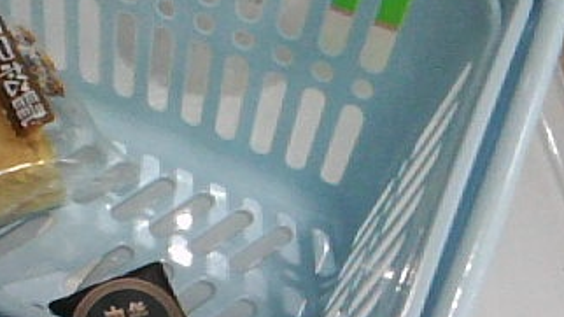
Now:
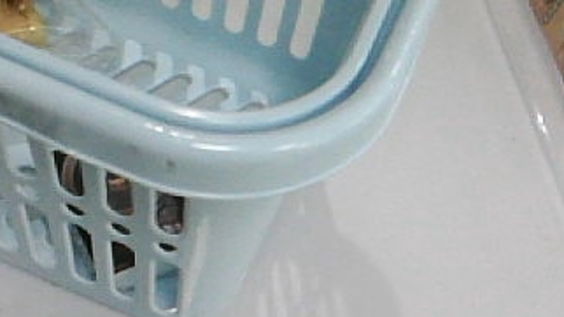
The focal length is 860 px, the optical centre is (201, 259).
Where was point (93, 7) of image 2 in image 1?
[109, 122]
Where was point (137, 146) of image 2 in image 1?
out of view
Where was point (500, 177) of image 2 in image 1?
[548, 313]
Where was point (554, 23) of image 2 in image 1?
out of view
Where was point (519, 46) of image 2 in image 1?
out of view
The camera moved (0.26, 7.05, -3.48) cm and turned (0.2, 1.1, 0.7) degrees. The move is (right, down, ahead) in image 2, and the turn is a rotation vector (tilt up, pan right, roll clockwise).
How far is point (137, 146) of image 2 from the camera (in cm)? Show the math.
Match in image 1: out of view, so can't triangulate
Depth ≈ 22.9 cm
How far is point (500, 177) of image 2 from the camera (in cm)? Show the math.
Match in image 1: (548, 313)
Lens distortion: small
Corrected for the turn = (548, 313) rotated by (-0.2, -1.1, -0.7) degrees = (530, 311)
Parallax in y = 311 - 177 = 134 px
Pixels from centre = 311 - 259 = 52 px
Depth = (focal length · move down - pixels from centre · move ahead) / parallax = (860 · 7.05 - 52 · (-3.48)) / 134 = (6063 - (-180.96)) / 134 = 6243.96 / 134 = 46.6 cm
